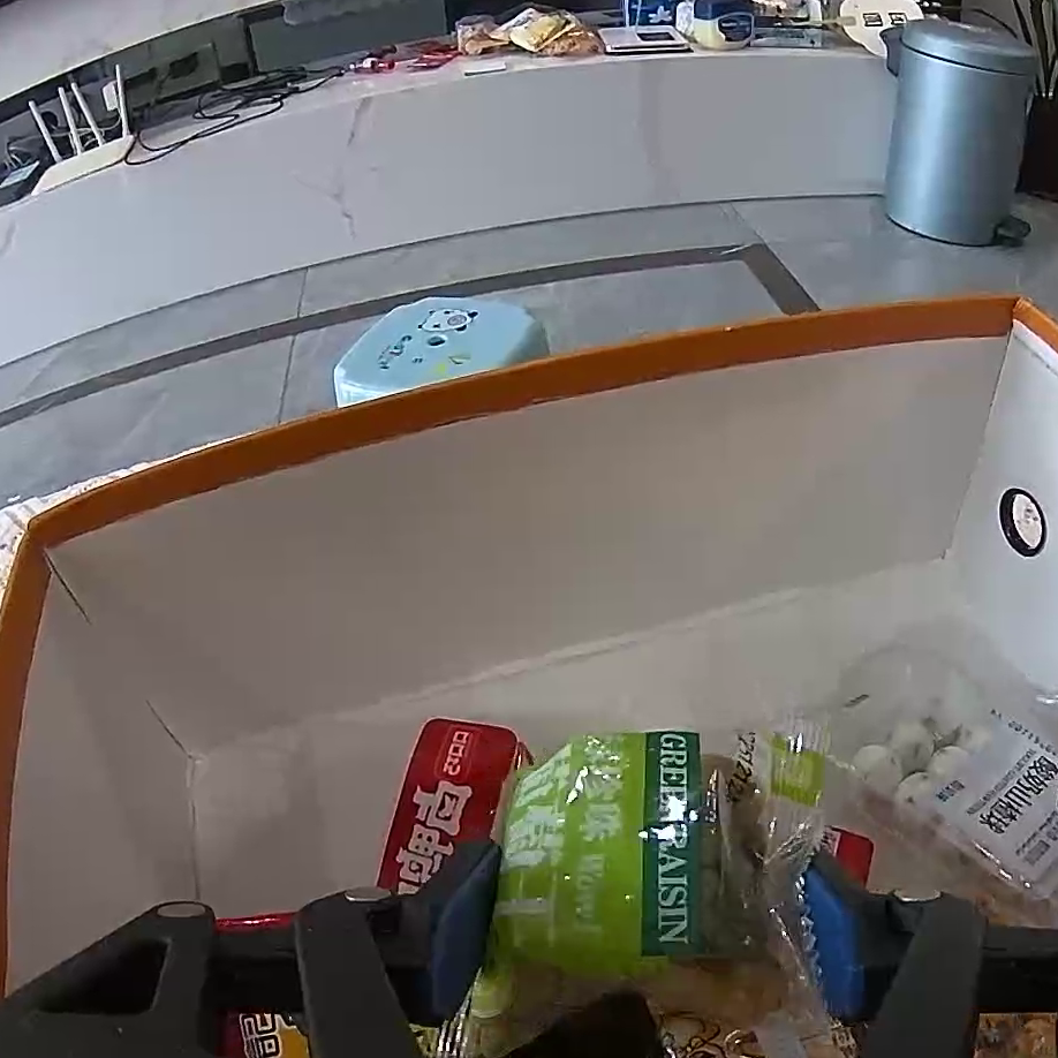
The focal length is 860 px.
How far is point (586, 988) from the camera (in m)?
0.125
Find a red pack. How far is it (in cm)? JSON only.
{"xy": [444, 808], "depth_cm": 22.8}
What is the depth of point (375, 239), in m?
1.327
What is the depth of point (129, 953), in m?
0.079
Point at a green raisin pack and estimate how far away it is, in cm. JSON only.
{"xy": [605, 854], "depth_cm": 12.9}
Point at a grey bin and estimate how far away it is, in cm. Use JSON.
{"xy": [957, 140], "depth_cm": 119.9}
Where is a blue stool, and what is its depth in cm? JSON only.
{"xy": [438, 347], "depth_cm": 87.1}
